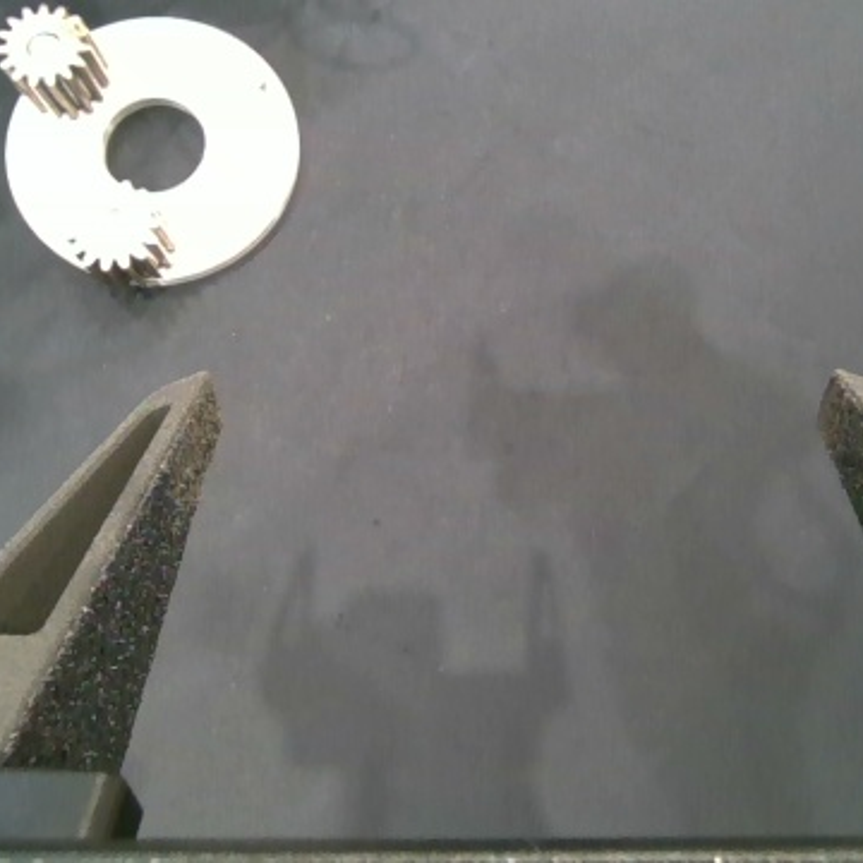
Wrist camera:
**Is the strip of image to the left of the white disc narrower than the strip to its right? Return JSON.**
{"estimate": "yes"}

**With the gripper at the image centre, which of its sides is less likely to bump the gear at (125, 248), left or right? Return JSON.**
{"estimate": "right"}

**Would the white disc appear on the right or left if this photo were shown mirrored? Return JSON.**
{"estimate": "right"}

